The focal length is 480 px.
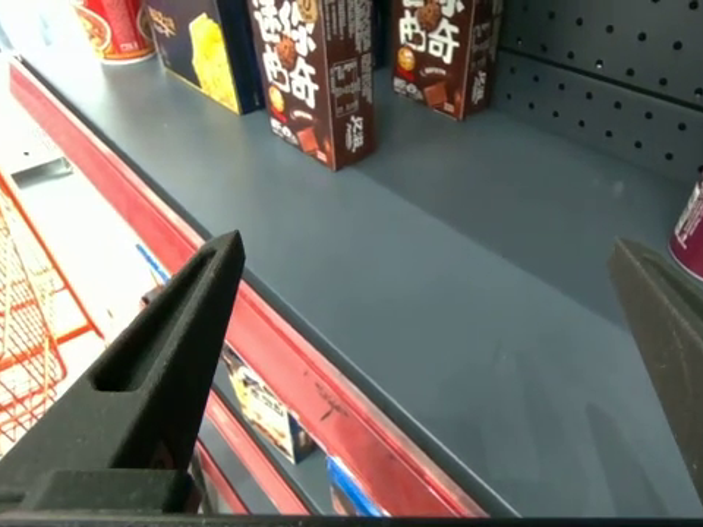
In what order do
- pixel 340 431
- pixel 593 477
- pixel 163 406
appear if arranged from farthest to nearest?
pixel 340 431 > pixel 593 477 > pixel 163 406

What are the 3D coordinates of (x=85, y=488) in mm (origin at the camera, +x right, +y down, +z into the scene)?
(-34, 29, 64)

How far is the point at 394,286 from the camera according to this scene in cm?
28.1

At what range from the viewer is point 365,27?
34.1 centimetres

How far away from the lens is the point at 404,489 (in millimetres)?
212

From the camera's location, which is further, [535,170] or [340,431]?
[535,170]

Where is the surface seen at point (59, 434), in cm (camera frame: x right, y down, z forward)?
(-4.2, 2.4, 7.2)

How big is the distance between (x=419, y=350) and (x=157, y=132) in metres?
0.32

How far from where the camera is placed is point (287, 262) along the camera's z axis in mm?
301

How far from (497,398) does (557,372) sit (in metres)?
0.04

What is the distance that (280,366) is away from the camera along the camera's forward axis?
27.2 centimetres

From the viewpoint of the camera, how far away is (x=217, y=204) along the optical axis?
0.35 meters

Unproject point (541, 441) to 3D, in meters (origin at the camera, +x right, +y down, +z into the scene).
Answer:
(0.083, 0.078, 0.203)

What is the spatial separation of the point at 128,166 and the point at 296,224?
6.68 inches

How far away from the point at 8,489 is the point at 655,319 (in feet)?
0.38

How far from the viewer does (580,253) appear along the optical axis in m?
0.29

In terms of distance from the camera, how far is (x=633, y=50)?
0.35 m

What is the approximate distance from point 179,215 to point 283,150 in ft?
0.36

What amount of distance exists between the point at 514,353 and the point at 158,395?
19.8 cm

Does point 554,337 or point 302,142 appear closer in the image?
point 554,337

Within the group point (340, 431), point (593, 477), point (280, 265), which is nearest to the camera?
point (593, 477)

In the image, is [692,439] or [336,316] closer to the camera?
[692,439]

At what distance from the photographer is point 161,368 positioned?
0.272 feet
